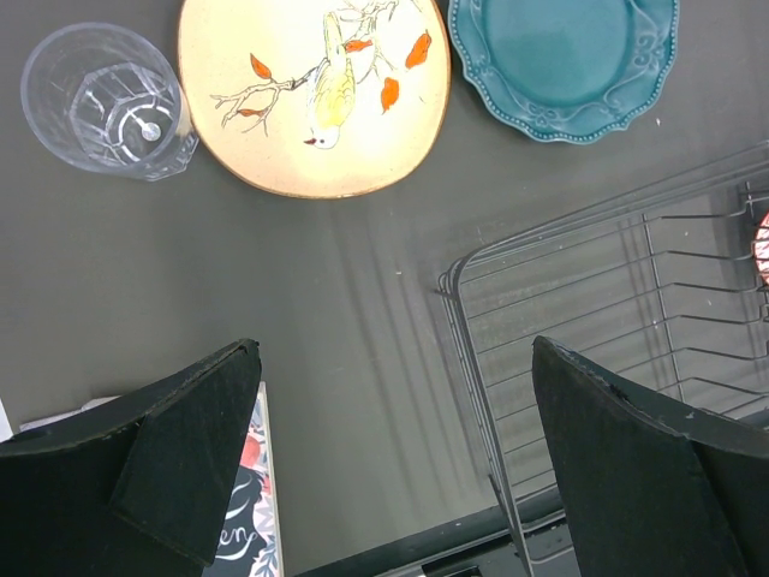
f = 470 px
(1) Would the gripper be moving away from the cream-yellow floral plate at pixel (319, 96) if it traveled left?
Solution: Nope.
(2) Which direction, right or left, would a robot push the cream-yellow floral plate at pixel (319, 96) to get it to the teal scalloped plate at pixel (567, 71)?
Solution: right
